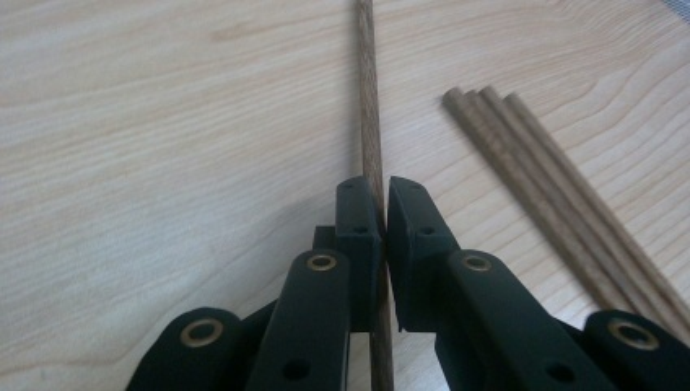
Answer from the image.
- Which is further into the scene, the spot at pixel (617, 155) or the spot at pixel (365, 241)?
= spot at pixel (617, 155)
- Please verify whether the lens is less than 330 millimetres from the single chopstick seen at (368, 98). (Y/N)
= Y.
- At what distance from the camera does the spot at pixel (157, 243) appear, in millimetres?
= 117
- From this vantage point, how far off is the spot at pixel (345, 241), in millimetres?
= 78
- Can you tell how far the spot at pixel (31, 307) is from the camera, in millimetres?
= 106
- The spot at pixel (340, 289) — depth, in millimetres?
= 65
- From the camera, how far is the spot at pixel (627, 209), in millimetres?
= 140
